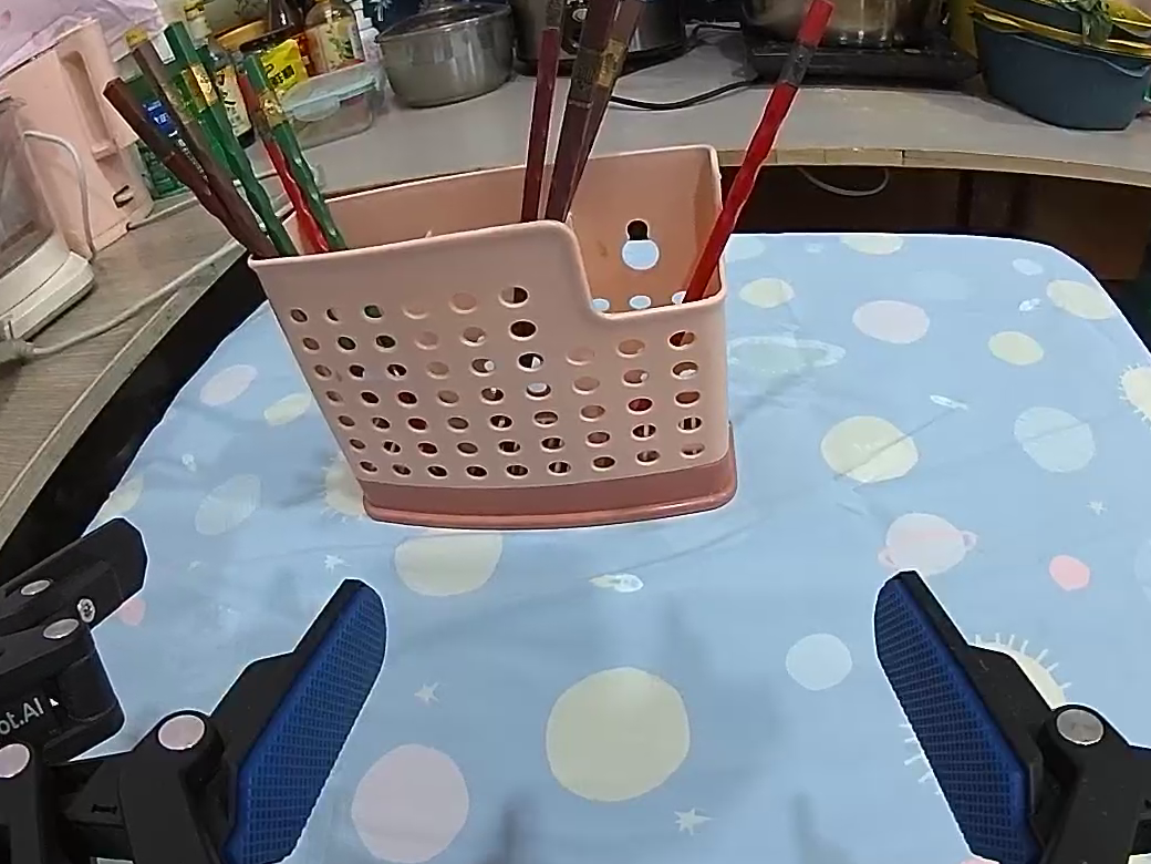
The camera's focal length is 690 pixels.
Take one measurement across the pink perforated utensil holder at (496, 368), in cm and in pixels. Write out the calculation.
Real span: about 15.8 cm
Edge pixels: (480, 171), (520, 526)
Apparent span = sqrt((520 - 480)^2 + (526 - 171)^2) = 357 px
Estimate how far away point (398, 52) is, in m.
0.766
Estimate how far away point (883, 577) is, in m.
0.263
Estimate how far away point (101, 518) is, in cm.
34.4
